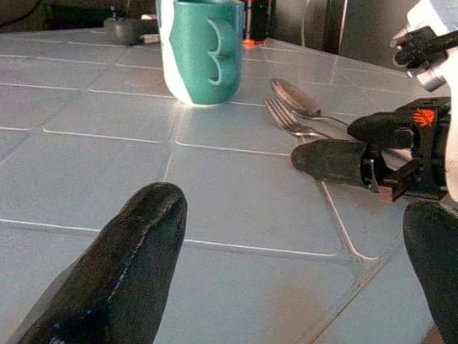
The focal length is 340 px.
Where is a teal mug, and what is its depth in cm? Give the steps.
Position in the image: (200, 27)
Endpoints: (161, 45), (242, 45)
Size in pixels = 242 − 161 = 81 px
Real size ≈ 7.5 cm
Depth = focal length × real size ÷ size in pixels = 340 × 7.5 ÷ 81 = 31.5 cm
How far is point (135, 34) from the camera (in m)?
0.532
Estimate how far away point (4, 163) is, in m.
0.227
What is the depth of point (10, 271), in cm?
14.9
